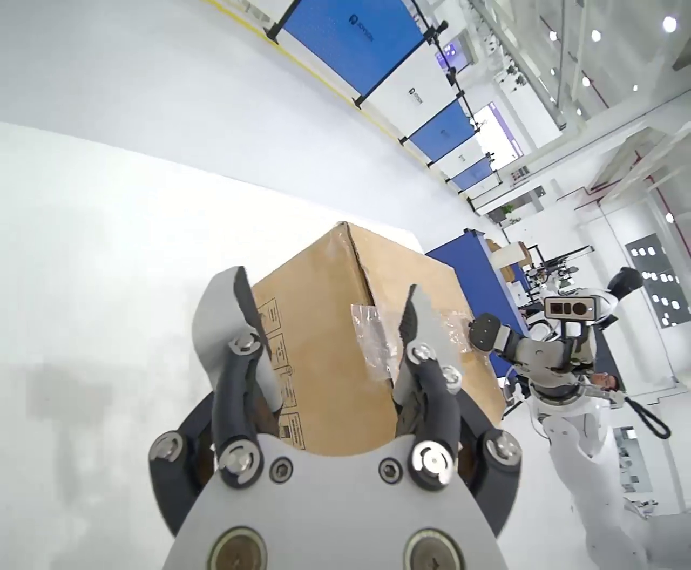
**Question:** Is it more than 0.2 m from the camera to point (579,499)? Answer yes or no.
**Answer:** yes

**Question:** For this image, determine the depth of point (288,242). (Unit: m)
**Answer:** 0.407 m

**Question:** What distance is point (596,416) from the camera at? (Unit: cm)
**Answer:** 34.7 cm

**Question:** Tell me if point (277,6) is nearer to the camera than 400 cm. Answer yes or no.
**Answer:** yes

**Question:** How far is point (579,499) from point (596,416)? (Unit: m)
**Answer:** 0.156 m

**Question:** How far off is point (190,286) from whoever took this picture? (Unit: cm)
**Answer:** 26.5 cm

